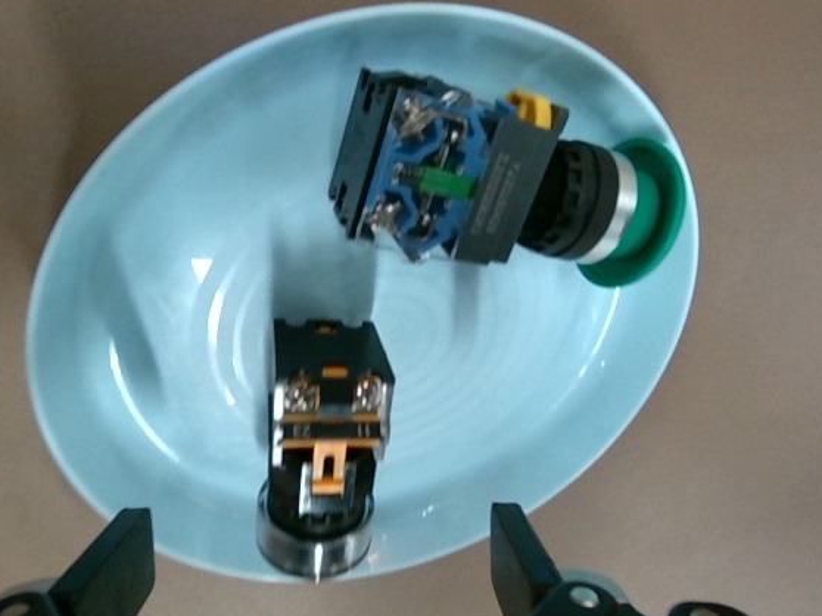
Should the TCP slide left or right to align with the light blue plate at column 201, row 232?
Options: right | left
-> left
